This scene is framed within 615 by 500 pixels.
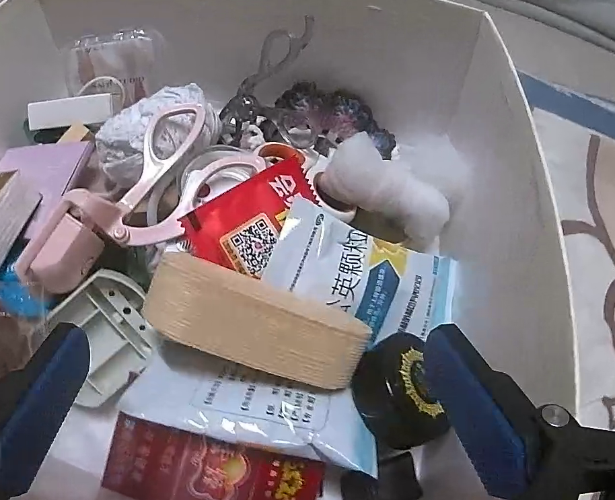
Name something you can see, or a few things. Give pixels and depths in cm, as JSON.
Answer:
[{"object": "wooden block", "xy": [256, 320], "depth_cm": 14.2}, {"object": "white medicine sachet", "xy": [356, 280], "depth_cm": 18.2}, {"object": "red packet", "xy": [215, 482], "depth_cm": 14.5}, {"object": "white box", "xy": [504, 125], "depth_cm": 16.6}]

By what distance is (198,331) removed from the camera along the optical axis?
13.5 cm

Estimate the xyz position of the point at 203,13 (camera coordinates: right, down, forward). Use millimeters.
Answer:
(-60, -143, 216)

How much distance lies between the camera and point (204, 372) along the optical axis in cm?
15.3

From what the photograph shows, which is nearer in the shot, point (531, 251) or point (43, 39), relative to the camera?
point (531, 251)

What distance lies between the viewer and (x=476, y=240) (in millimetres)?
187

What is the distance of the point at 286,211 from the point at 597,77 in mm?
488

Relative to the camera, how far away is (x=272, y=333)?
0.141m

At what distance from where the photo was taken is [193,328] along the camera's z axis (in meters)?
0.135

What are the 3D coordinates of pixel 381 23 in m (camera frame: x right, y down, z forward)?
(0.045, -0.126, 0.208)

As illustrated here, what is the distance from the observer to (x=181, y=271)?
0.460 ft

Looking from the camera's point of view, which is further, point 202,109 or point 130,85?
point 130,85

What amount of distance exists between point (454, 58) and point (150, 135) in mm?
178

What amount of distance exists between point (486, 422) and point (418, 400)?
7.0 centimetres

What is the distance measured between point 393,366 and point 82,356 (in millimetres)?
109

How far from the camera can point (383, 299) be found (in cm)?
18.4

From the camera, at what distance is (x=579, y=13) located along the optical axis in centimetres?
44.6

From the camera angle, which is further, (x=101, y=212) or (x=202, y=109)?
(x=202, y=109)
